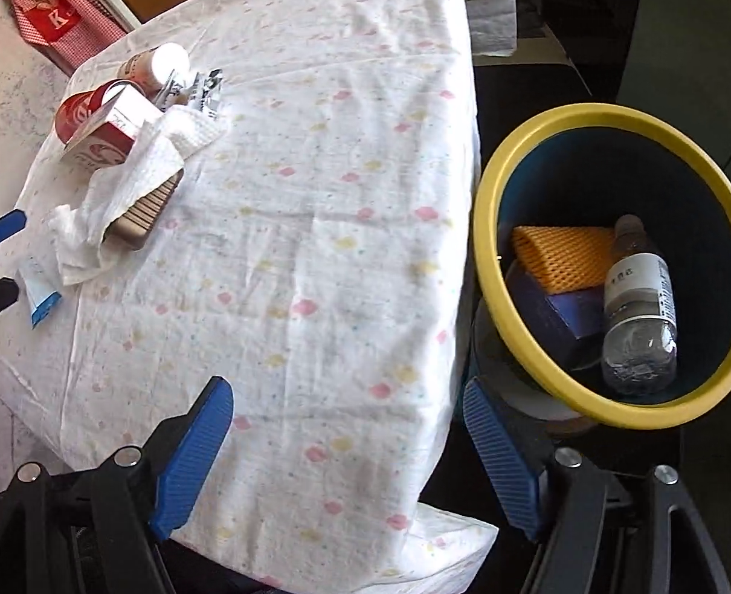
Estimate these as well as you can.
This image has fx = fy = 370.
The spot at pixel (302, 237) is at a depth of 189mm.
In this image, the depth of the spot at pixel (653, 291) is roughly 201mm.
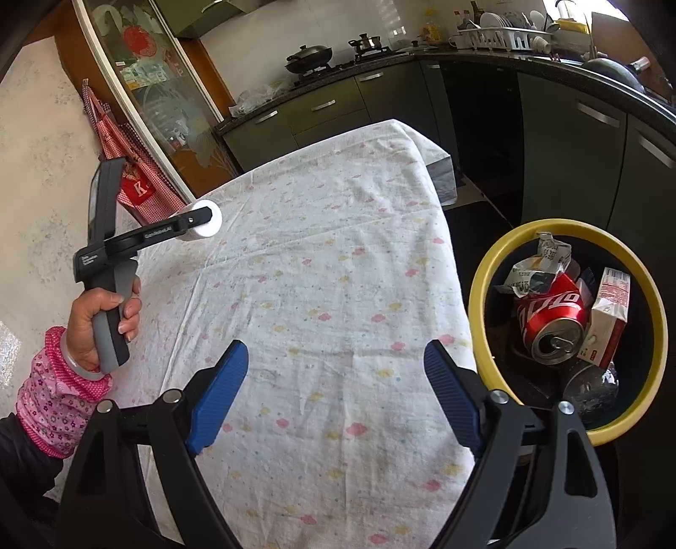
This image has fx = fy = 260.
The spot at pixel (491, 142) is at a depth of 809mm.
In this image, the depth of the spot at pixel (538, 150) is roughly 531mm.
